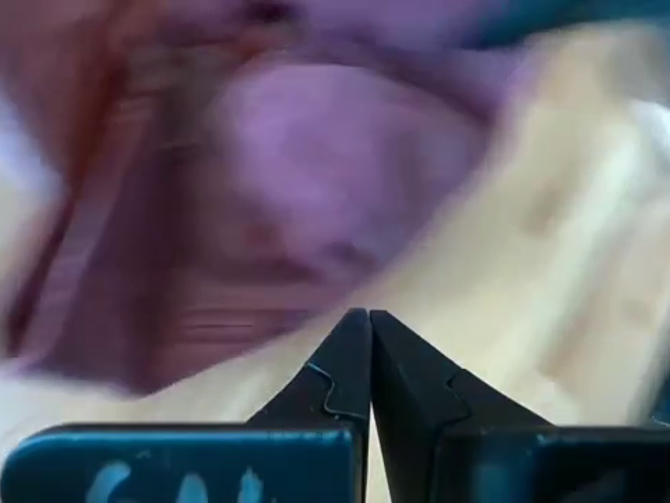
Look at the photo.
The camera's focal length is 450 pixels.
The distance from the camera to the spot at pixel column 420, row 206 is twenty-two centimetres.
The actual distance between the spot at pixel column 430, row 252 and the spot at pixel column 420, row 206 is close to two centimetres.
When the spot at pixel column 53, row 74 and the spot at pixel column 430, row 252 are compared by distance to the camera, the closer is the spot at pixel column 53, row 74.
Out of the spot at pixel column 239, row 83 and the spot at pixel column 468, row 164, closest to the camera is the spot at pixel column 239, row 83.
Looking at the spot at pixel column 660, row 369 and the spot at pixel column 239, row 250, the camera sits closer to the spot at pixel column 239, row 250.
